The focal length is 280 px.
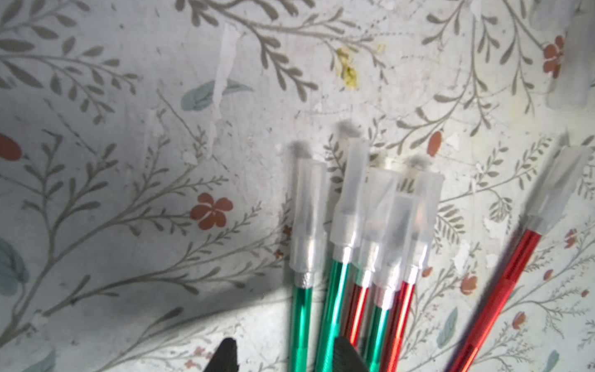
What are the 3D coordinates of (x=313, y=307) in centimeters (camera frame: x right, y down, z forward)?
(0.7, 5.1, 12.4)

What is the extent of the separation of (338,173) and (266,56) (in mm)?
50

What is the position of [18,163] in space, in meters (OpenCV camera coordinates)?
(-0.083, -0.006, 0.078)

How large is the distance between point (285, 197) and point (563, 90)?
0.156 m

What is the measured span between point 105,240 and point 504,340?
0.738ft

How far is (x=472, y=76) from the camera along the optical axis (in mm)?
131

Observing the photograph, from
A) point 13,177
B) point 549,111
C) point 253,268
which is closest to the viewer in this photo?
point 13,177

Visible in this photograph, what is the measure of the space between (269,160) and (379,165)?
0.048 meters

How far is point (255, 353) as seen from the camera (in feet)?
0.388

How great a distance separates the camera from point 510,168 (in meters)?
0.151

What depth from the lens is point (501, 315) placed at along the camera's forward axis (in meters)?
0.173

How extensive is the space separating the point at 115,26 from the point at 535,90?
18.4 cm

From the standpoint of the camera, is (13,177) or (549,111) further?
(549,111)

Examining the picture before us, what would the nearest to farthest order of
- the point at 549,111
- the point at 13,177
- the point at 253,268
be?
the point at 13,177 → the point at 253,268 → the point at 549,111

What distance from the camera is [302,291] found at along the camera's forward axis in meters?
0.115

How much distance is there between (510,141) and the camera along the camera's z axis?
0.148 m

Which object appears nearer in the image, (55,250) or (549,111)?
(55,250)

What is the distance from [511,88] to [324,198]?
107mm

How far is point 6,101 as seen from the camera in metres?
0.074

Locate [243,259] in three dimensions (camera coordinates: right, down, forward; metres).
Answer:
(-0.022, 0.027, 0.108)

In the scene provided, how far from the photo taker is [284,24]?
98 mm

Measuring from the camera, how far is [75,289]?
8.9 centimetres

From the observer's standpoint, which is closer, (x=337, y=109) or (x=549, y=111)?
(x=337, y=109)
